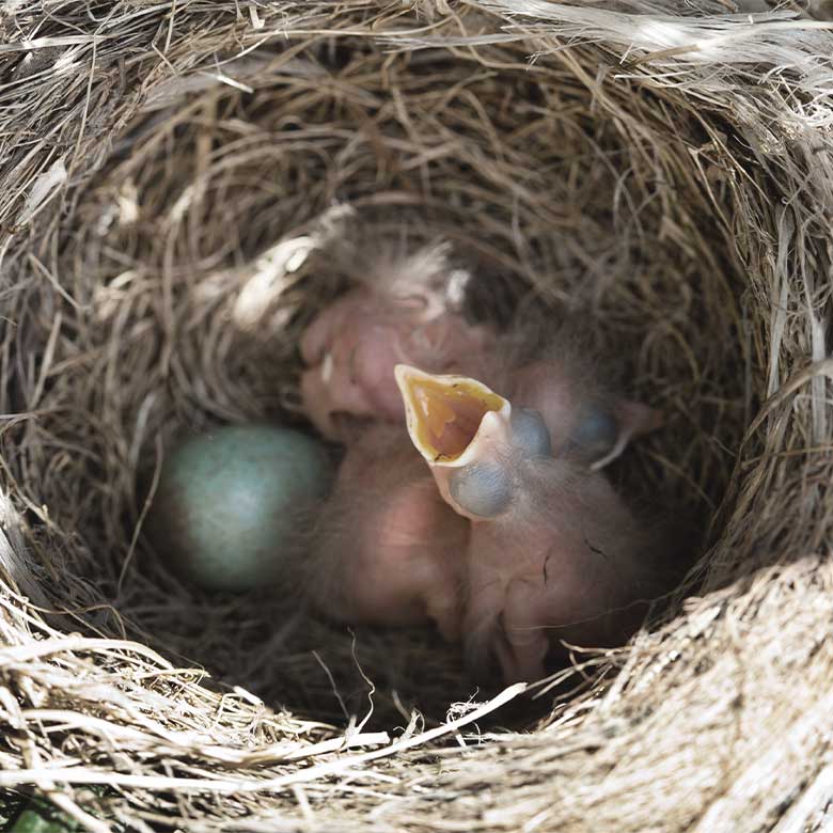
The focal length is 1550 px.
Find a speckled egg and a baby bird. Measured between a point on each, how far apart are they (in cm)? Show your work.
Speckled egg: pixel (235, 504), depth ≈ 19.6 cm
Baby bird: pixel (530, 523), depth ≈ 17.7 cm
Gap in the image plane ≈ 3.6 cm
Depth gap = 19.6 − 17.7 = 1.9 cm
Straight-line distance = √(gap in the image plane² + depth gap²) = √(3.6² + 1.9²) = 4.1 cm
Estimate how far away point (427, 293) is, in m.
0.213
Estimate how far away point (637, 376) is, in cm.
20.7
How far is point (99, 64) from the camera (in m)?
0.177
